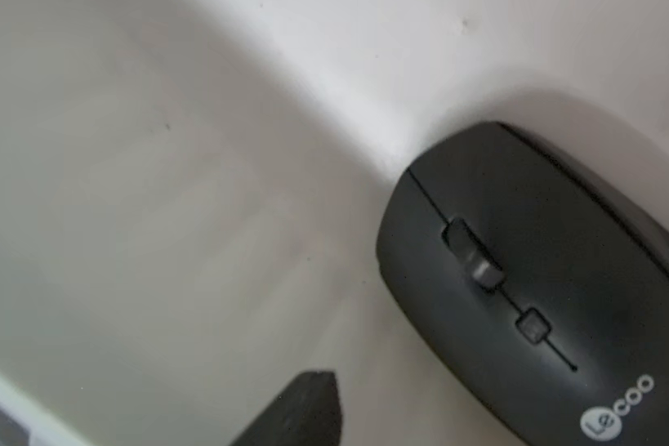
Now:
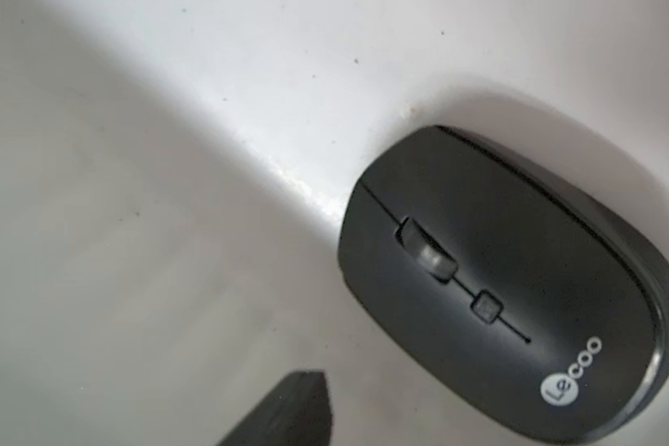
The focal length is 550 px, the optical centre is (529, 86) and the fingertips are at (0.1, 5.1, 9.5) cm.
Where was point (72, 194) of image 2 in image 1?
[97, 101]
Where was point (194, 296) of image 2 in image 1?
[226, 219]
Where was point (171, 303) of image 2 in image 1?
[201, 224]
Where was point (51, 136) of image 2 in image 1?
[77, 37]
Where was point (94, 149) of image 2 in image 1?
[122, 55]
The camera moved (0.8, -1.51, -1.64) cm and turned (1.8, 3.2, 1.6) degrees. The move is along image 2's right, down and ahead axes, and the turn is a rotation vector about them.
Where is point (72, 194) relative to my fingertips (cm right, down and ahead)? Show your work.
Same point in image 1: (97, 101)
Lens distortion: small, but non-square pixels can throw off triangulation
Depth ≈ 13.6 cm
Right of the camera ≈ -11.3 cm
Down from the camera ≈ 2.5 cm
Offset = (right, down, depth) - fingertips = (-11.3, 2.5, 13.6) - (0.1, 5.1, 9.5) = (-11.4, -2.6, 4.1) cm
Between the fingers? no
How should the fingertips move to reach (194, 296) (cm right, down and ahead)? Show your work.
Same point in image 1: (226, 219)
Lens distortion: small, but non-square pixels can throw off triangulation
Depth ≈ 14.0 cm
Right of the camera ≈ -8.5 cm
Down from the camera ≈ 5.0 cm
Offset = (right, down, depth) - fingertips = (-8.5, 5.0, 14.0) - (0.1, 5.1, 9.5) = (-8.6, -0.1, 4.5) cm
Between the fingers? no
